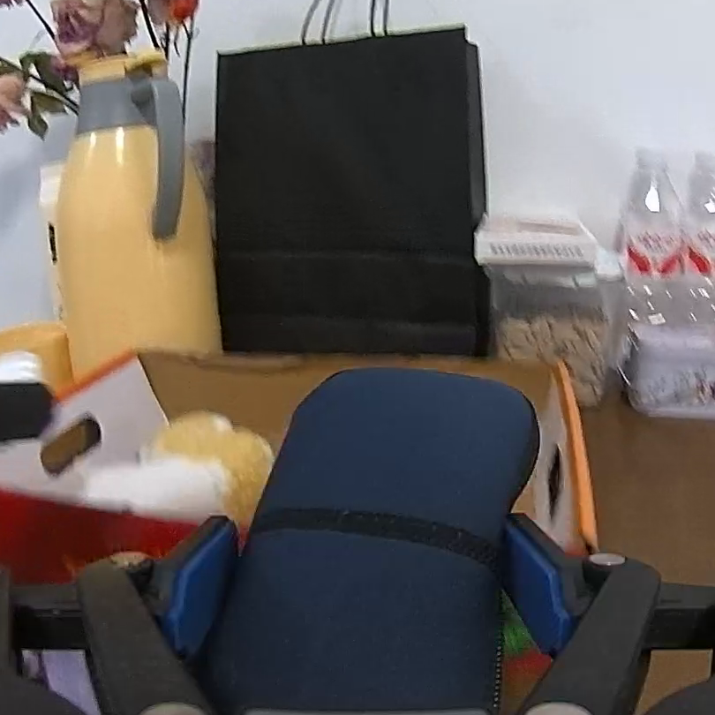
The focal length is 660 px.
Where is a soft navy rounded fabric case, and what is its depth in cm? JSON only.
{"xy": [384, 618], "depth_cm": 11.1}
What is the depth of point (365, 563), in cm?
11.8
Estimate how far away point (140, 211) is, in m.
0.482
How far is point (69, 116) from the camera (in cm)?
74.9
